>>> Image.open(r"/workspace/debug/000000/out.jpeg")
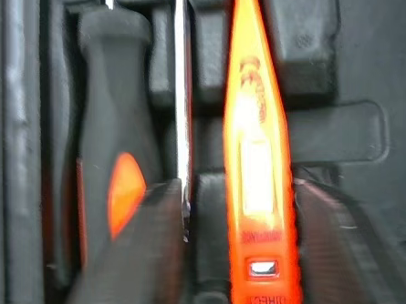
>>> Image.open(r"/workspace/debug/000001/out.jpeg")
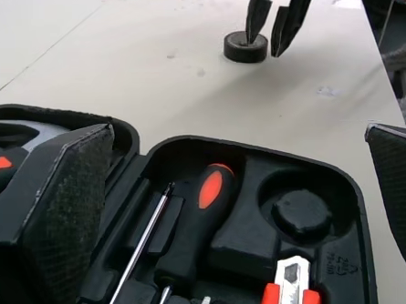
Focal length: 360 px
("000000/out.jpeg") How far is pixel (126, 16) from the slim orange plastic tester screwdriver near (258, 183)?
approximately 0.064 metres
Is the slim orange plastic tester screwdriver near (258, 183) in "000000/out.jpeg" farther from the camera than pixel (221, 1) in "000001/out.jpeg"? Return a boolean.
false
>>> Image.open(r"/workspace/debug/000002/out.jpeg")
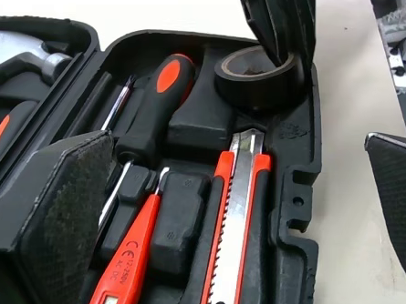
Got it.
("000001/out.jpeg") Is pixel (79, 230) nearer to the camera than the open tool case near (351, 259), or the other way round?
pixel (79, 230)
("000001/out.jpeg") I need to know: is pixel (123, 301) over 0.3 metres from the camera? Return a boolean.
false
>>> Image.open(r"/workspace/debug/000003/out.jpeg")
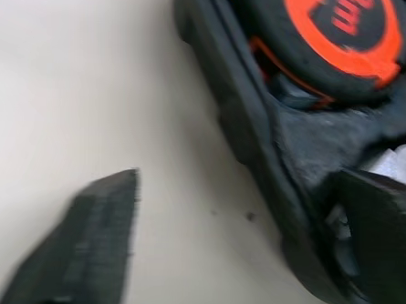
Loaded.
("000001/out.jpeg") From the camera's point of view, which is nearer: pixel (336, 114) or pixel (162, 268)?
pixel (162, 268)
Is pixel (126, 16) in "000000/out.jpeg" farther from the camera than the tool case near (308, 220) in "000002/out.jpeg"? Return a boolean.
false
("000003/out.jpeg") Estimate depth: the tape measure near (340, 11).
approximately 0.107 metres
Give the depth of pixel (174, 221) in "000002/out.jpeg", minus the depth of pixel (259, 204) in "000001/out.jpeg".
-0.055 metres
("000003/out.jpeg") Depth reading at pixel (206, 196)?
approximately 0.113 metres
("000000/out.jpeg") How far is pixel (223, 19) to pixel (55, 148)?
approximately 0.065 metres
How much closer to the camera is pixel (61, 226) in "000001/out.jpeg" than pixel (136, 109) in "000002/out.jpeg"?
0.176 metres
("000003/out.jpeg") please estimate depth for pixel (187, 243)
approximately 0.107 metres
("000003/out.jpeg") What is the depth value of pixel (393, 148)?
approximately 0.112 metres
